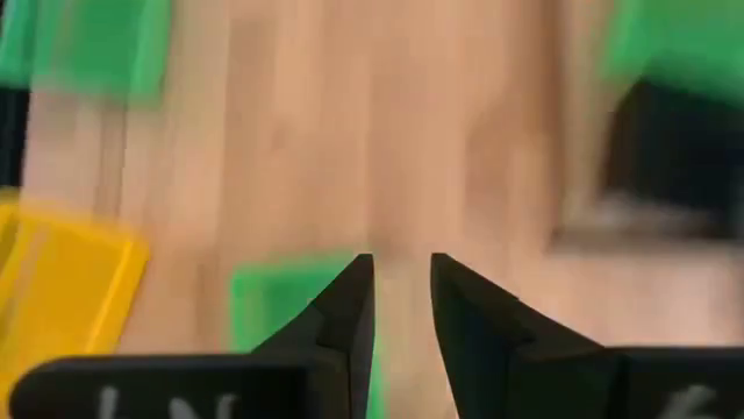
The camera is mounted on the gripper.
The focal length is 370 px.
The green basket at (x=274, y=289), left or right of the fingertips, and how much?
A) 0.102 meters right
B) 0.102 meters left
B
From the jaws, how far left or right is the yellow basket at (x=73, y=261)?
A) 0.283 meters left
B) 0.283 meters right
A
How much more forward travel do the fingers need to be level with the green basket at (x=274, y=289)?
A) 0.456 meters
B) 0.214 meters
C) 0.047 meters
D) 0.100 meters
B
How far past the fingertips, in the pointing direction, is the yellow basket at (x=73, y=261)?
A) 0.205 meters
B) 0.126 meters
C) 0.540 meters
D) 0.332 meters
A
Vertically, in the gripper's view, how far is the green basket at (x=274, y=289) from the jaws' center line?
A) 0.143 meters up
B) 0.143 meters down
B
